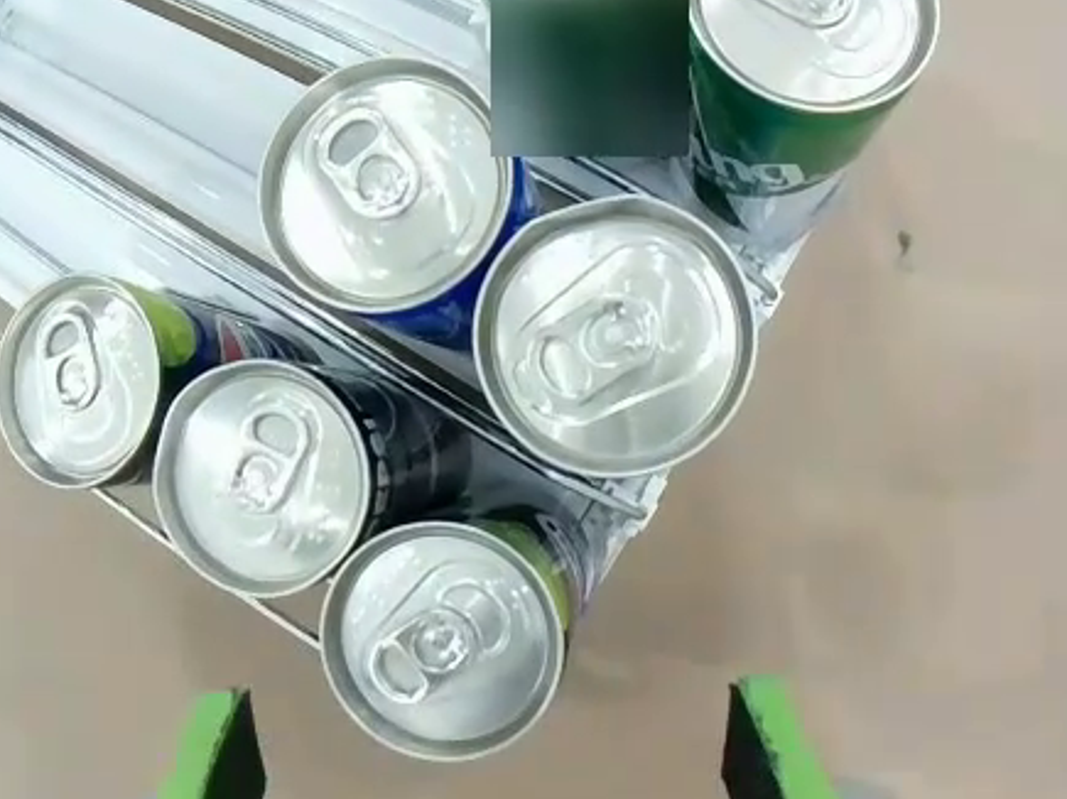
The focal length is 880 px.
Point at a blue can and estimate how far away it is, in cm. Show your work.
Pixel: (388, 199)
Endpoints: (339, 308), (453, 74)
Size in the image = √((453 − 339)² + (308 − 74)²) = 260 px
Physical size ≈ 5.1 cm
Depth = focal length × physical size / size in the image = 880 × 5.1 / 260 = 17.3 cm
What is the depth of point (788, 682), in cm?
29.0
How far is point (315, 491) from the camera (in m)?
0.186
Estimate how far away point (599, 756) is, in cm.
30.1
